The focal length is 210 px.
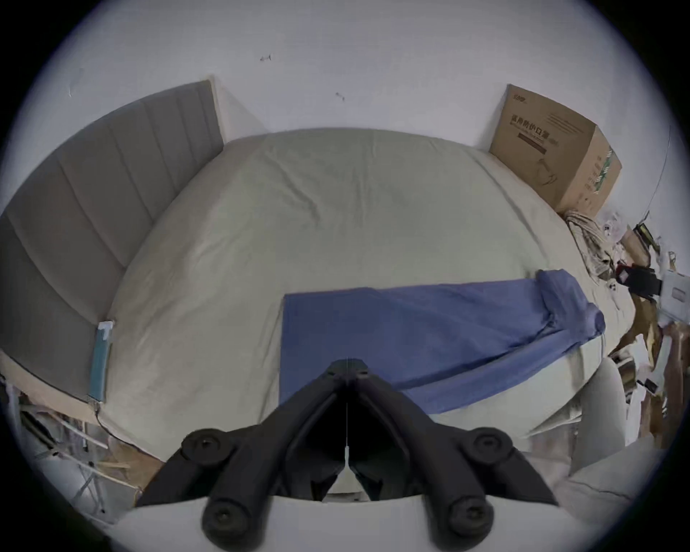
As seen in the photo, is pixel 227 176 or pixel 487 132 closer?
pixel 227 176

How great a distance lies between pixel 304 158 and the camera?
0.562 metres

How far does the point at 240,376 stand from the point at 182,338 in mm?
114

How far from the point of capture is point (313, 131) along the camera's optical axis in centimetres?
77.2

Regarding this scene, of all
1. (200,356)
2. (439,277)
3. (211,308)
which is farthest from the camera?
(439,277)

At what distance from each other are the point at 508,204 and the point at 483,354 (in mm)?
532

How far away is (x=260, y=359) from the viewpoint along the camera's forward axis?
22.3 centimetres

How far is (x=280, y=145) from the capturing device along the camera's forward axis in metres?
0.655

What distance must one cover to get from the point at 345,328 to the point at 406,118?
106.3cm

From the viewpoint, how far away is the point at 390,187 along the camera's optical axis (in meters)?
0.463

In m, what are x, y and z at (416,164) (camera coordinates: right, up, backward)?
(0.230, 0.361, -0.575)

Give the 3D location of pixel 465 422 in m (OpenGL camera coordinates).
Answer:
(0.146, -0.177, -0.178)

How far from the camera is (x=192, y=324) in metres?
0.241

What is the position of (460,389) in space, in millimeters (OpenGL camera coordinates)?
(140, -138, -200)

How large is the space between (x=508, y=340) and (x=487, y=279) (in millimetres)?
115

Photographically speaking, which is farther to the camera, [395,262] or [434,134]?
[434,134]

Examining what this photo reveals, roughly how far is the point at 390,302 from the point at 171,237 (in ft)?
1.575

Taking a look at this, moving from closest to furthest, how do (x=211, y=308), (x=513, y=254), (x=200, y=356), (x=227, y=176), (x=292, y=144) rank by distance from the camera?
(x=200, y=356) → (x=211, y=308) → (x=513, y=254) → (x=227, y=176) → (x=292, y=144)

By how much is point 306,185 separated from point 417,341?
408 millimetres

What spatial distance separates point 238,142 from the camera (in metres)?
0.744

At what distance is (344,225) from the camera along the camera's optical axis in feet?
1.209

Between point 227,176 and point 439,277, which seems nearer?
point 439,277

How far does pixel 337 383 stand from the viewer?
84mm
